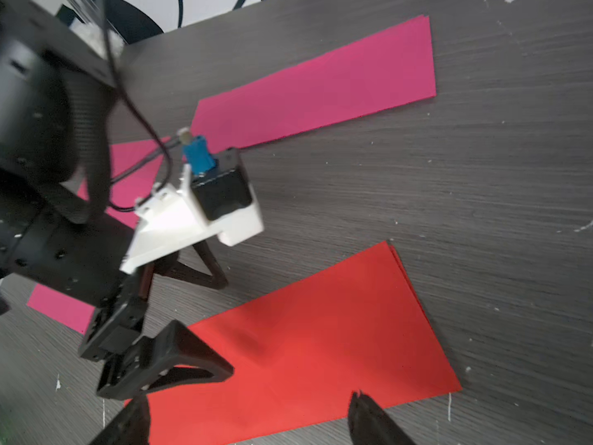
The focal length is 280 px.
In this image, the red paper at [374, 74] sits on the gripper's right.
The up/down move of the end effector in its own frame that lines it up with the red paper at [374, 74] is 11.2 cm up.
In the gripper's forward direction, the gap from the tips to the red paper at [374, 74] measures 26.9 cm.
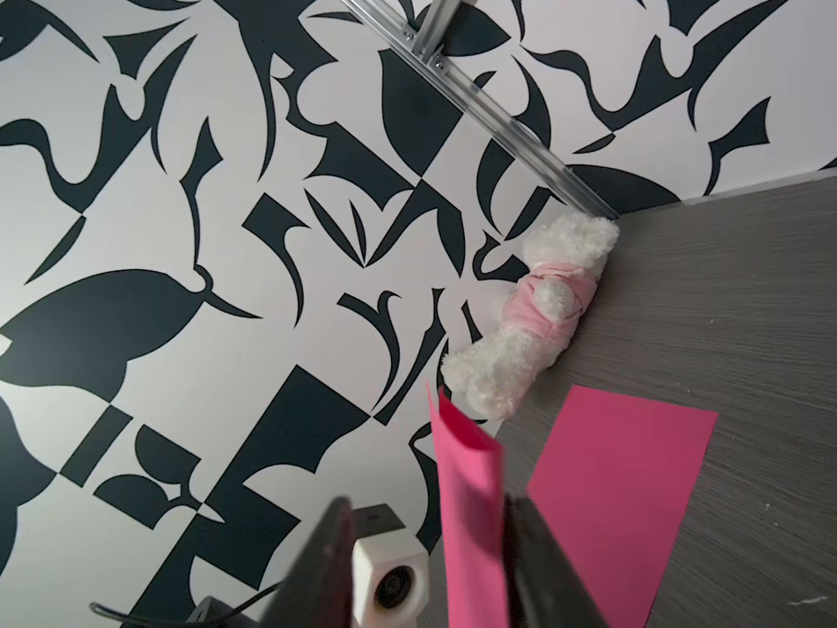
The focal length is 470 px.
In this image, the pink paper at [620, 461] sits on the gripper's right.
In the gripper's forward direction, the gap from the tips to the pink paper at [620, 461] measures 26.1 cm.
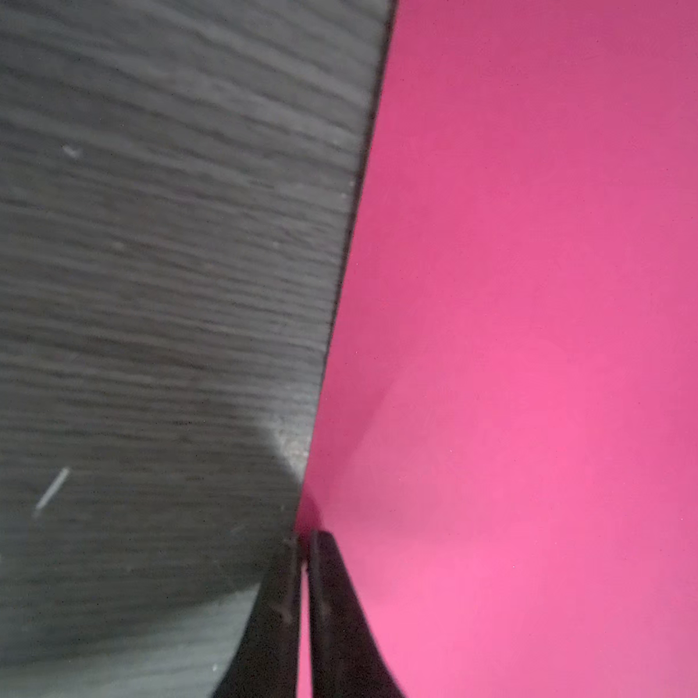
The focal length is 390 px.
In this image, the pink paper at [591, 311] sits on the gripper's right.
In the gripper's forward direction, the gap from the tips to the pink paper measures 2.3 cm.
